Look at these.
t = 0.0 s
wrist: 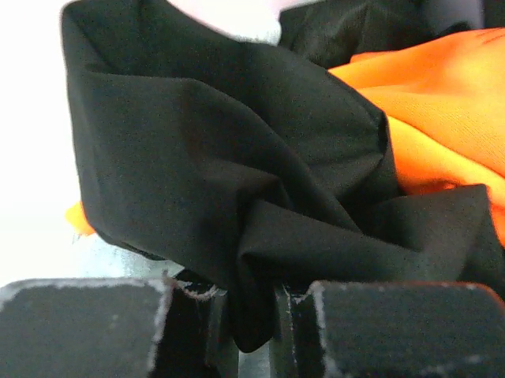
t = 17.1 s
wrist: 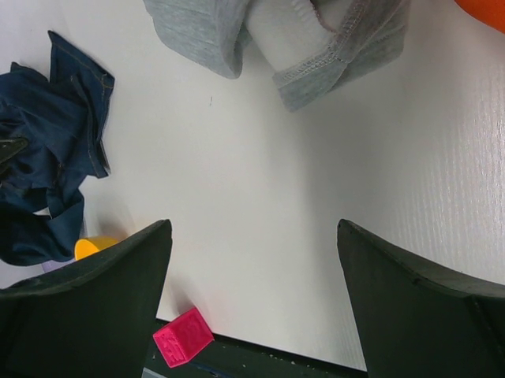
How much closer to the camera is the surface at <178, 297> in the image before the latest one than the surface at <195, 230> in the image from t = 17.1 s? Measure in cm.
37.6cm
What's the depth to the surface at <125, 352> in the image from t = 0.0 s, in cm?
3.0cm
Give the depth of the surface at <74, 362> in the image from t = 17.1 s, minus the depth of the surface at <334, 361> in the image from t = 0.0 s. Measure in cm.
3.9cm
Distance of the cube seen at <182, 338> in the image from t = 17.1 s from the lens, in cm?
43.1cm
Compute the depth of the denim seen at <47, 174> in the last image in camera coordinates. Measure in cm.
51.0cm
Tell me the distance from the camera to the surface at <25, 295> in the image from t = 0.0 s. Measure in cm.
3.3cm
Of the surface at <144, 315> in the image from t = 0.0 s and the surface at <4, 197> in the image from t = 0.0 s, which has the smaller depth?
the surface at <144, 315> in the image from t = 0.0 s
